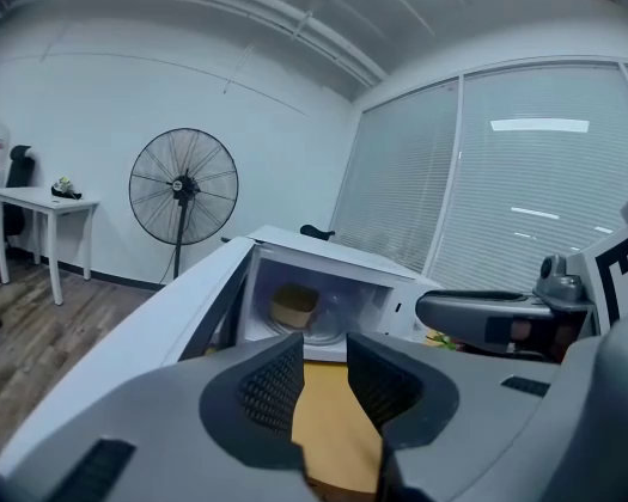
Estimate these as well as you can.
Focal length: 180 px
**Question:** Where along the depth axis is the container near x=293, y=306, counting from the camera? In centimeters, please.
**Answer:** 42.2 cm

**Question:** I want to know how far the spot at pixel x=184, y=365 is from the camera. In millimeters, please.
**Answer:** 57 mm

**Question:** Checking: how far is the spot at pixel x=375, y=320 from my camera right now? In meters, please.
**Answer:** 0.389 m

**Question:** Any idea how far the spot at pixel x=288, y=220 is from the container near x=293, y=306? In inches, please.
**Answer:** 56.1 in

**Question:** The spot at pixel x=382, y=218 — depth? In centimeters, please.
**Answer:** 127.5 cm

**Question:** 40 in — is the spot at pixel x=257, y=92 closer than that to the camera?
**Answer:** no

